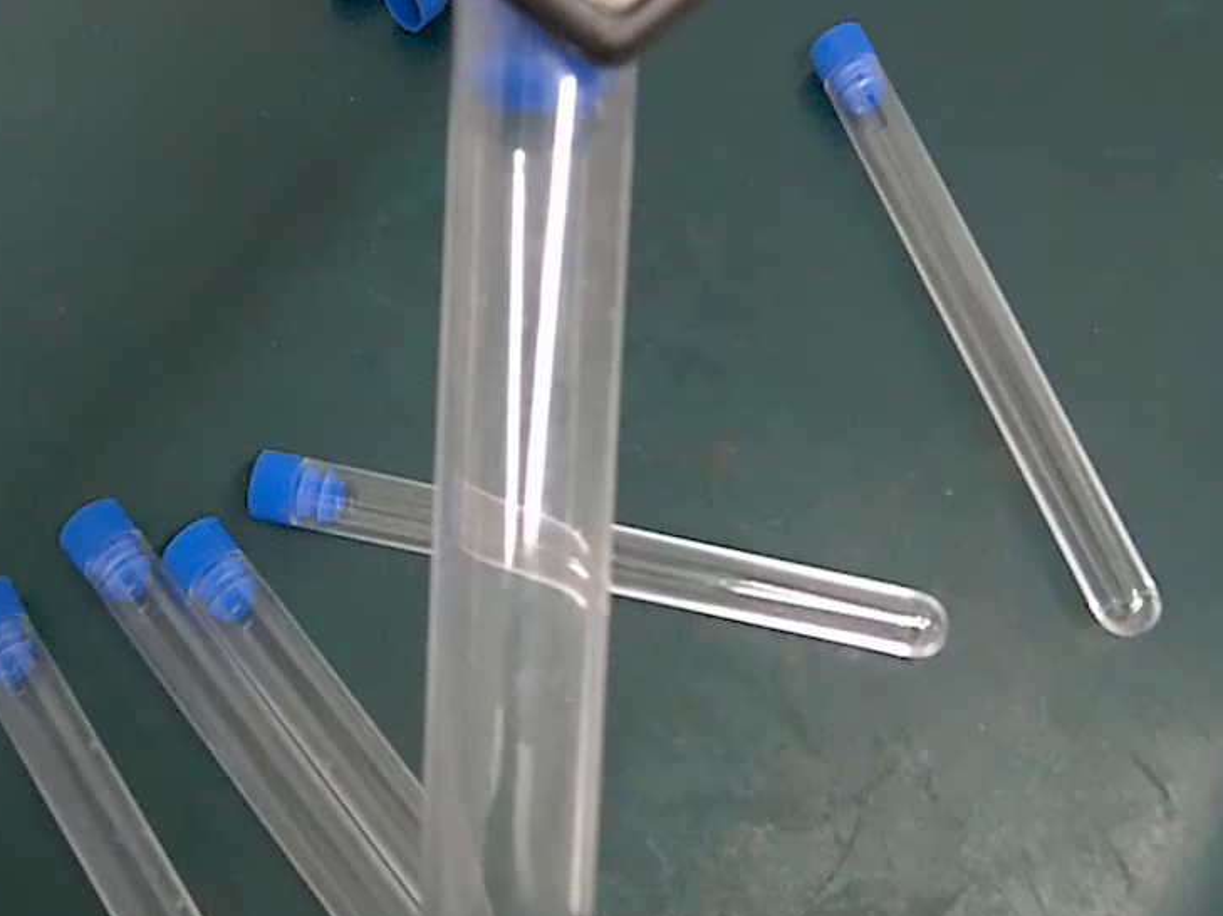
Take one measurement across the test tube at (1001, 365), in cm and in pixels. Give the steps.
Physical size: about 15.8 cm
Opposite edges: (827, 32), (1141, 631)
Size in the image = sqrt((1141 - 827)^2 + (631 - 32)^2) = 676 px
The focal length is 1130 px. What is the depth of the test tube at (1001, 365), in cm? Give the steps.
Depth = focal length * physical size / size in the image = 1130 * 15.8 / 676 = 26.4 cm
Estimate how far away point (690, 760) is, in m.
0.24
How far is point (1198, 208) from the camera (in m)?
0.29
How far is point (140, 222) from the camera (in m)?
0.30
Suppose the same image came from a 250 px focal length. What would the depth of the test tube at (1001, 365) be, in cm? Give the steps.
Depth = focal length * physical size / size in the image = 250 * 15.8 / 676 = 5.8 cm
